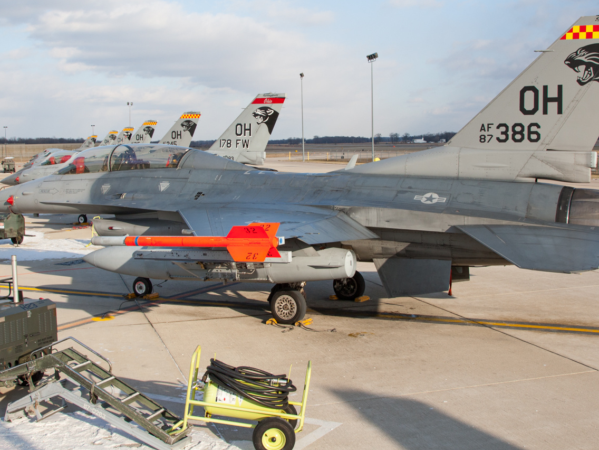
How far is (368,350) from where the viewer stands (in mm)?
8423

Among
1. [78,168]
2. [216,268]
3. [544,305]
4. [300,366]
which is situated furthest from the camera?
[78,168]

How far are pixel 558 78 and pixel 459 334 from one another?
4.69 metres

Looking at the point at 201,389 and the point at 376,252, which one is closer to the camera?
the point at 201,389

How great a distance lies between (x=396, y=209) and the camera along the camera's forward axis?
9.77m

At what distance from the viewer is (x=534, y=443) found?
5.60 meters

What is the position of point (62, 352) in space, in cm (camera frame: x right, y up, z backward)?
(-289, -155, -638)

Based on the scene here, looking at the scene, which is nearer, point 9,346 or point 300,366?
point 9,346

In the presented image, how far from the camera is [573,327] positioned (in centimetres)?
960

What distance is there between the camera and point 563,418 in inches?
243

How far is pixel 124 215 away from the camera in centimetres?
1273

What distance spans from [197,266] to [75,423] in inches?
148

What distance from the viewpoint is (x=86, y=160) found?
13.3m

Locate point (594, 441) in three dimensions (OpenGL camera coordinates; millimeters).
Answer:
(3091, -2264, -5647)

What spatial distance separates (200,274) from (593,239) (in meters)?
6.46

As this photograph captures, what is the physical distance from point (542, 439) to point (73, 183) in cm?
1162

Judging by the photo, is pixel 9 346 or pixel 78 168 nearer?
pixel 9 346

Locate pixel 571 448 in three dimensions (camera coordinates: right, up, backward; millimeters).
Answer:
(2777, -2278, -5502)

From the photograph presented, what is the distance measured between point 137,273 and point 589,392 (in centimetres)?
748

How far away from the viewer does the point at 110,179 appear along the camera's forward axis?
41.9 ft

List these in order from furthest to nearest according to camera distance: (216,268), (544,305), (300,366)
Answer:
(544,305), (216,268), (300,366)

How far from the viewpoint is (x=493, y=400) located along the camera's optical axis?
262 inches

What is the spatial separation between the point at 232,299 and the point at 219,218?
218cm
